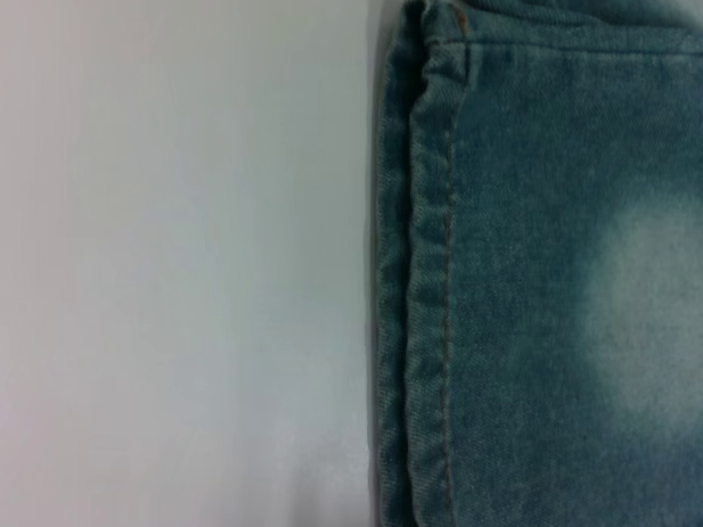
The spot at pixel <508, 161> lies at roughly 22 cm from the camera.
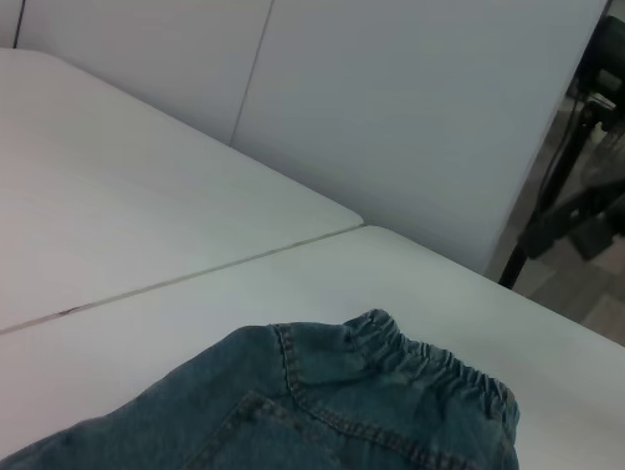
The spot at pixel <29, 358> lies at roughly 45 cm from the camera.
